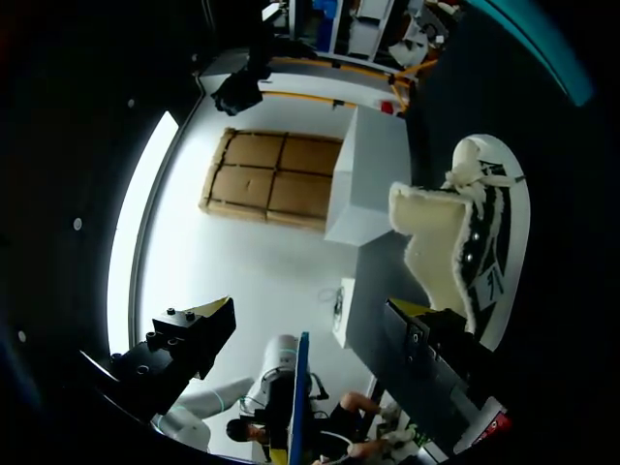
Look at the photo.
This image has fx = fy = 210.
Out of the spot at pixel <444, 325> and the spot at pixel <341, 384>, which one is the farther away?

The spot at pixel <341, 384>.

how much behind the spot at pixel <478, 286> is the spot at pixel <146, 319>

Approximately 1.27 m.

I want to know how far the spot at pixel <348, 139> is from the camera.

Approximately 0.60 m.

